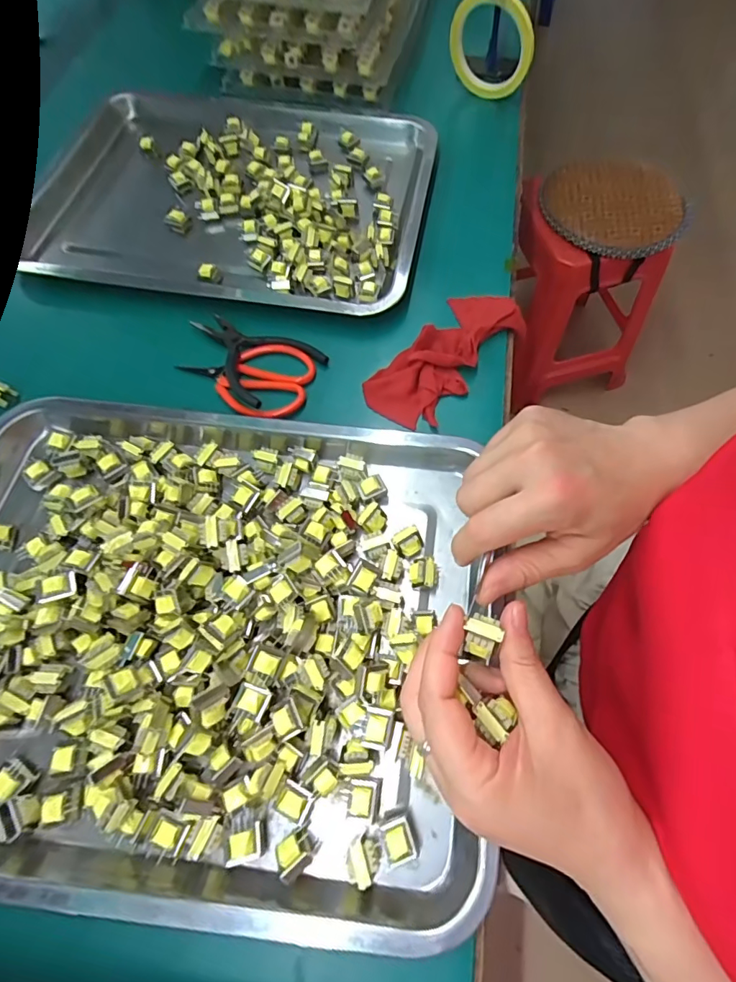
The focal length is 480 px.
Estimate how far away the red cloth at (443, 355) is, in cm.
41.4
